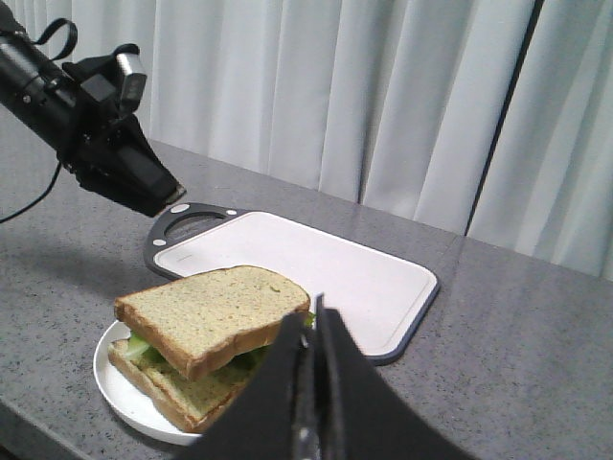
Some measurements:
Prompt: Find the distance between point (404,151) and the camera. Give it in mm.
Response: approximately 809 millimeters

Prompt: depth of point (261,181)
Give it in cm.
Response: approximately 90.4 centimeters

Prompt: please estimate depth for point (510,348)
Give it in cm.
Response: approximately 50.5 centimeters

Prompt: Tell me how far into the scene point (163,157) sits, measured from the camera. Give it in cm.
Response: approximately 94.7 centimeters

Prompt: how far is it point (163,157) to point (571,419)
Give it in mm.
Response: approximately 798 millimeters

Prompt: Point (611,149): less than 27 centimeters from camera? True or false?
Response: false

